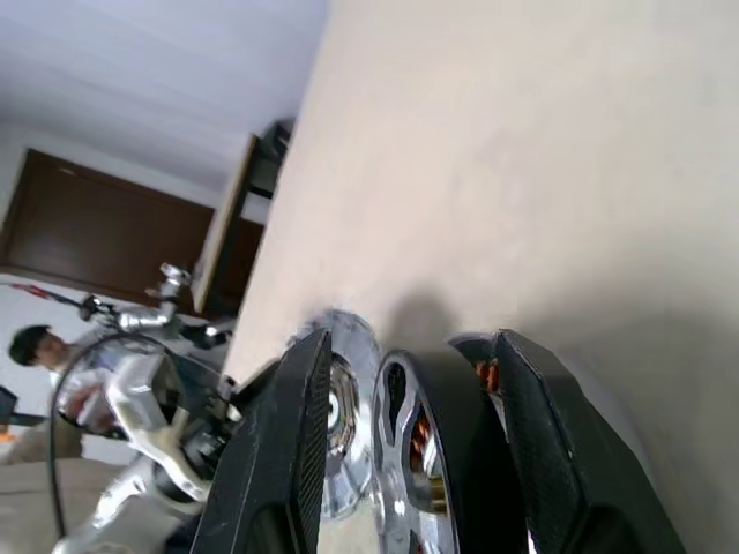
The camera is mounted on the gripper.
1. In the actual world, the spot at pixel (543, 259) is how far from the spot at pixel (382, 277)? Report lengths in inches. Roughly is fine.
Close to 6 inches.
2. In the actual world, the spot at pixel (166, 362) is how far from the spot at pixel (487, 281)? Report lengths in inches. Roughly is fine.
Close to 8 inches.
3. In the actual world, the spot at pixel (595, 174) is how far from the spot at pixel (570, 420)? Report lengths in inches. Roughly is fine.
Close to 5 inches.
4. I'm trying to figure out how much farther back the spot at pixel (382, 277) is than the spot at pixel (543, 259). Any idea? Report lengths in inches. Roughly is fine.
The spot at pixel (382, 277) sits 5 inches further back.
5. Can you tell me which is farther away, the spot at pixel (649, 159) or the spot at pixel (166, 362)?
The spot at pixel (166, 362) lies farther out.
